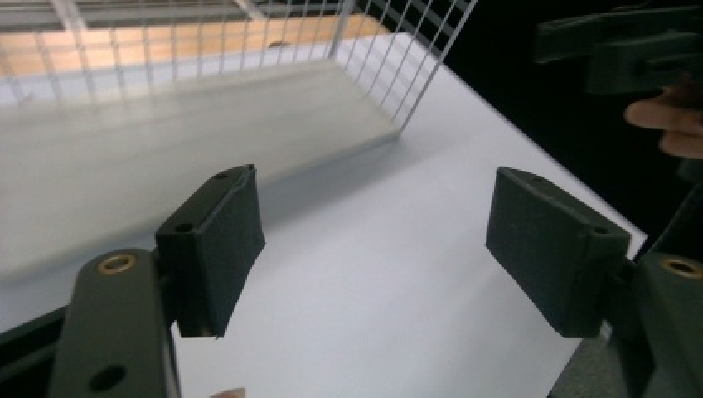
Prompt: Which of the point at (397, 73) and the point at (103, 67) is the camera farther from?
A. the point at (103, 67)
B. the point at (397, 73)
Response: B.

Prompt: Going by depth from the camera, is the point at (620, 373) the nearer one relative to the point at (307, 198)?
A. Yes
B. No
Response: A.

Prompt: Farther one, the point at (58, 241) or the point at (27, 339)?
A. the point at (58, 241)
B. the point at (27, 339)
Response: A.

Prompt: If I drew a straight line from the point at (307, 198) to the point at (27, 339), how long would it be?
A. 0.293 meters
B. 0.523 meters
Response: A.

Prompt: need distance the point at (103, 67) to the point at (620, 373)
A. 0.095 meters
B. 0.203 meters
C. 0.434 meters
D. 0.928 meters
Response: C.

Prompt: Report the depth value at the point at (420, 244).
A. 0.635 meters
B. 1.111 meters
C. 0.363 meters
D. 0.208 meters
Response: C.

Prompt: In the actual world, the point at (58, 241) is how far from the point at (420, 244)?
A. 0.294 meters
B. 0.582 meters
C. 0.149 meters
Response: A.

